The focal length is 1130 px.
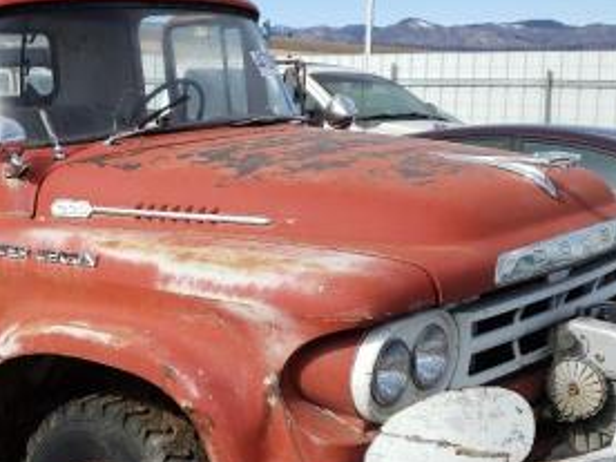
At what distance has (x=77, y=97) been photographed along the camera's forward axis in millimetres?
3969

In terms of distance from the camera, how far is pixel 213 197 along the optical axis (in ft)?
11.0

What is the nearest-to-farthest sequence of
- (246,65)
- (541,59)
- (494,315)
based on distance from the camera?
(494,315)
(246,65)
(541,59)

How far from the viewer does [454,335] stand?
119 inches

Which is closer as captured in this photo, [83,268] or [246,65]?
[83,268]

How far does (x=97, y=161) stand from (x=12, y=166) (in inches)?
11.1

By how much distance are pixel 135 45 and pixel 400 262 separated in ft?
5.72

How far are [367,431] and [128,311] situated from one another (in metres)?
0.78

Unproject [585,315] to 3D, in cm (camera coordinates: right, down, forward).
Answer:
(85, 26, 359)

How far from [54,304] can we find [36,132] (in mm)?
761

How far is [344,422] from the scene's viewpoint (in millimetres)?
2841

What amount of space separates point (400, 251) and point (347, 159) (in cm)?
74

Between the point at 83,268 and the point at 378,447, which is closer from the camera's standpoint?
the point at 378,447

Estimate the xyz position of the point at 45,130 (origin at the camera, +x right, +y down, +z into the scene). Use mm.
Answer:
(-907, -350, 3840)

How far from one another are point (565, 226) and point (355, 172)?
656mm

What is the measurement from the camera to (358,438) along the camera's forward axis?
2.81 meters

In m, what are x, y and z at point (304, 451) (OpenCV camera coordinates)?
(-0.01, 0.55, 2.80)

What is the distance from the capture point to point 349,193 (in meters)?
3.28

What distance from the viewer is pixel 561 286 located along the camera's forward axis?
344cm

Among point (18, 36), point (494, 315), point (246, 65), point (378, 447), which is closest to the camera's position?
point (378, 447)

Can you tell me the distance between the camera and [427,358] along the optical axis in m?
2.95

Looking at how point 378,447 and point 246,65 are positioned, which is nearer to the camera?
point 378,447

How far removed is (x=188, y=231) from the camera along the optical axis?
10.7ft
